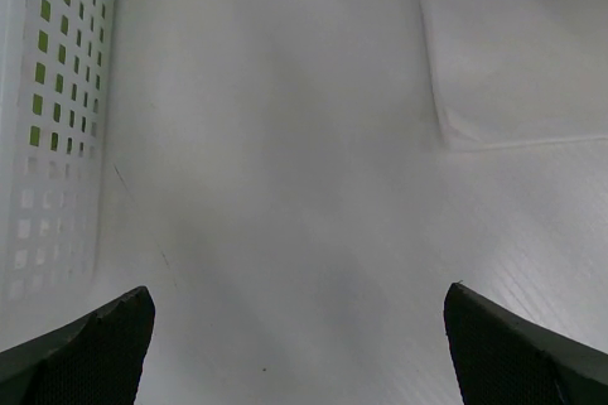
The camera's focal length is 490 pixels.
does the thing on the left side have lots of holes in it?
yes, it does
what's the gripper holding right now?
it isn't holding anything, there's just empty table between its fingers.
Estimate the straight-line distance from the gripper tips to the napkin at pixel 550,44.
0.147 m
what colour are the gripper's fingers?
the gripper's fingers are black.
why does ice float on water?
ice floats because it's less dense than liquid water.
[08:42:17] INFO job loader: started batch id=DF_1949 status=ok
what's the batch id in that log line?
DF_1949
